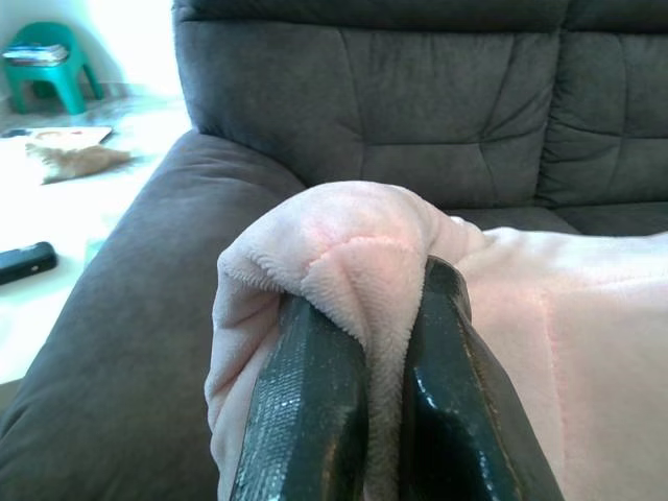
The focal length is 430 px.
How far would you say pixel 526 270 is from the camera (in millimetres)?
117

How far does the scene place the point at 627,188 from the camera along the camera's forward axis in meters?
0.836

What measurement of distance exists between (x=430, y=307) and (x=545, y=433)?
4.5 centimetres

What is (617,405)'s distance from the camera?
89 mm

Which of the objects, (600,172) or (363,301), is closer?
(363,301)

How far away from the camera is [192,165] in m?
0.618

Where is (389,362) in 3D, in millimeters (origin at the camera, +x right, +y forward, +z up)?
(8, 61, -17)

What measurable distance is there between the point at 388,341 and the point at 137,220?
0.492 meters

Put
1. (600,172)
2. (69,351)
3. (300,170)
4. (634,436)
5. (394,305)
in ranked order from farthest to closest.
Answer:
1. (600,172)
2. (300,170)
3. (69,351)
4. (634,436)
5. (394,305)

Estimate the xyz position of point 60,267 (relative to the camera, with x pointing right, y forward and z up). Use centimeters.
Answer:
(-52.1, 78.5, -3.9)

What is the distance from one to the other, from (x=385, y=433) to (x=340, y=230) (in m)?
0.032

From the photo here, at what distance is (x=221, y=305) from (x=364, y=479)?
55 mm

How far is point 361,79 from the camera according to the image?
0.692m

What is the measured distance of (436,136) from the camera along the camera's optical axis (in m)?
0.749

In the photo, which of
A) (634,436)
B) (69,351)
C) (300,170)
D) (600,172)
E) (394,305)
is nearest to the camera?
(394,305)

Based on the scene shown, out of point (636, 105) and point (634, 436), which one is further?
point (636, 105)

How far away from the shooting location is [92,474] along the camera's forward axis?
27.4 centimetres

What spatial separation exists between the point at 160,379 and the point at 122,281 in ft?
0.400

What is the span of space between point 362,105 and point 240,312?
0.657 m

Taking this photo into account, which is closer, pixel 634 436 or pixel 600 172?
pixel 634 436

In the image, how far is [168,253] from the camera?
0.424 metres

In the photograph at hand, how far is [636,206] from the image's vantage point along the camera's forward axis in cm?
83.4

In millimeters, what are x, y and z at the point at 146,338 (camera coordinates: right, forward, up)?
(-152, 335, -73)
